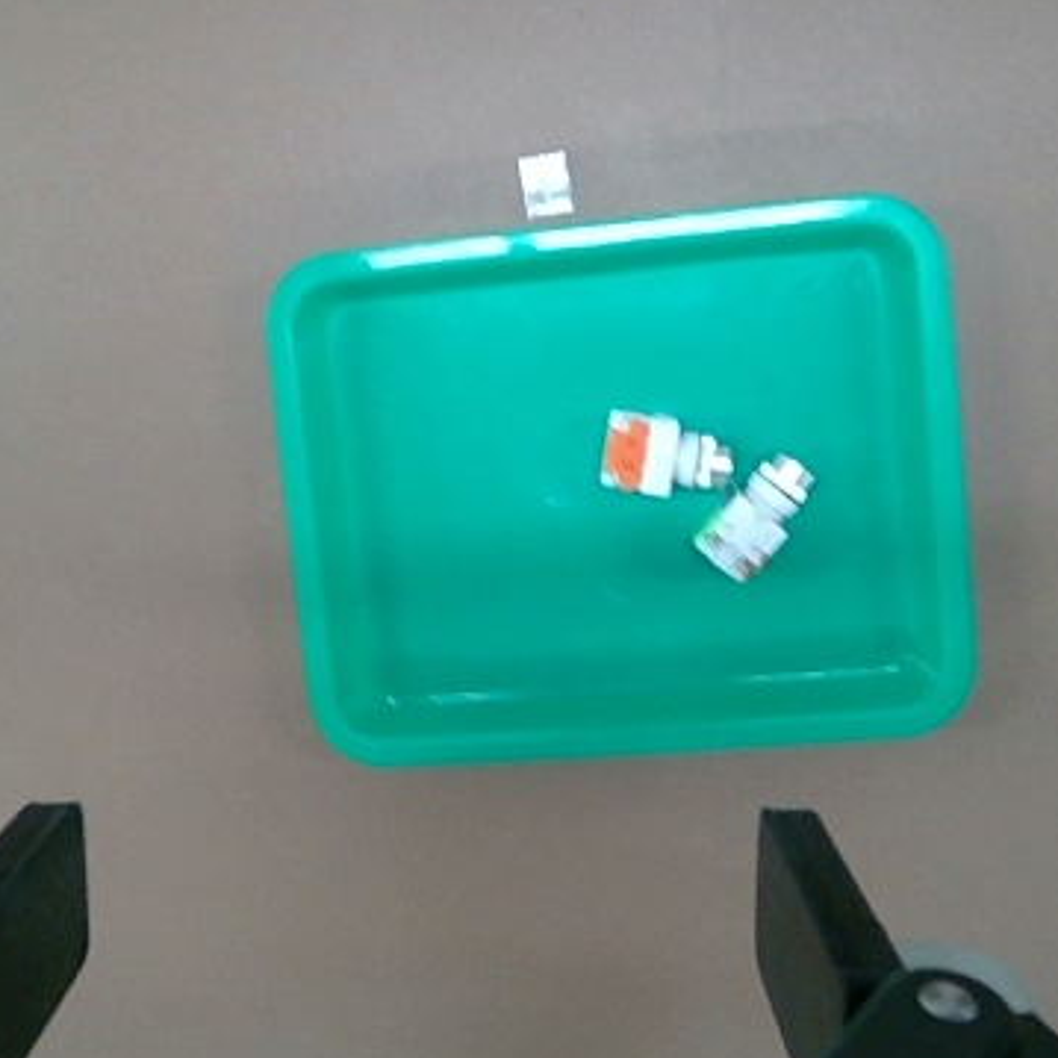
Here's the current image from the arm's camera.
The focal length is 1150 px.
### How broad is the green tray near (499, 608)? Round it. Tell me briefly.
The real width of the green tray near (499, 608) is roughly 33 cm.

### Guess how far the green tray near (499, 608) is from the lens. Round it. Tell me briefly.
The green tray near (499, 608) lies at roughly 60 cm from the camera.

